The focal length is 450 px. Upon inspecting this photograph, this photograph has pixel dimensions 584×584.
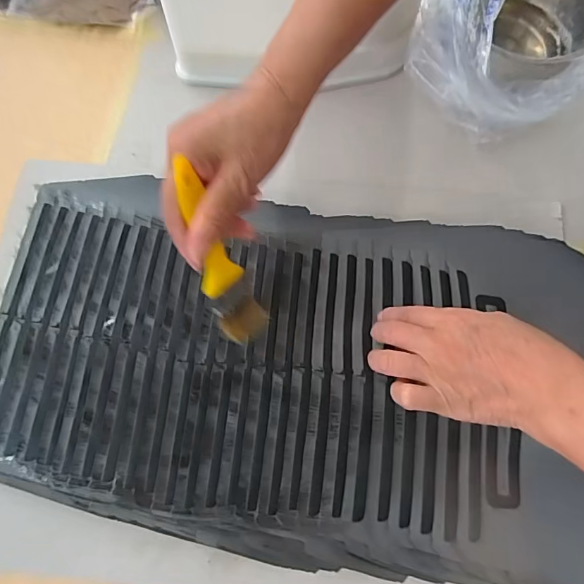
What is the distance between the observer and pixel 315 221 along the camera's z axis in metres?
0.44

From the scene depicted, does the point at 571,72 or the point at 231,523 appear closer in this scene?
the point at 231,523

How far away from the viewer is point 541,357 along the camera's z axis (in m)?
0.30

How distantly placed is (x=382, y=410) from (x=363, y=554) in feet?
0.35

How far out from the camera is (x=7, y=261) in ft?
1.38

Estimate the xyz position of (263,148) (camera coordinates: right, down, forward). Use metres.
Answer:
(-0.019, -0.093, 0.292)

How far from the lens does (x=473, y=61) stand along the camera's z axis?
1.323 feet

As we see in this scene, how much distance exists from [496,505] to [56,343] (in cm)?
39.0

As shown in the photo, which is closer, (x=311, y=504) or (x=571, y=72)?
(x=311, y=504)

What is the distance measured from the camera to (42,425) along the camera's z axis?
1.233ft

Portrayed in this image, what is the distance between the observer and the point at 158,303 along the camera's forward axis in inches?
15.93

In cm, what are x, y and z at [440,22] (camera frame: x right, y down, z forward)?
(14.9, -26.9, 45.1)

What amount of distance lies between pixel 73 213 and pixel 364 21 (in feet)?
1.04

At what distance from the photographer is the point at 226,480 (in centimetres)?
35.8

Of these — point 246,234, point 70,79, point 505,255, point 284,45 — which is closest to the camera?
point 284,45

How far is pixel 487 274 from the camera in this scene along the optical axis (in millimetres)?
418

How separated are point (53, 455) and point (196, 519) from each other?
0.13 metres

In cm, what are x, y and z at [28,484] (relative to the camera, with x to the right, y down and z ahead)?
(-21.0, 15.3, 36.0)

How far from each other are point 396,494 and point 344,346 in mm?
125

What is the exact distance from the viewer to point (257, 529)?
349 mm

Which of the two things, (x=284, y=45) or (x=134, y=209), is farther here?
(x=134, y=209)

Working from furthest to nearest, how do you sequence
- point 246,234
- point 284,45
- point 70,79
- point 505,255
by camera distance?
point 70,79 > point 505,255 > point 246,234 > point 284,45
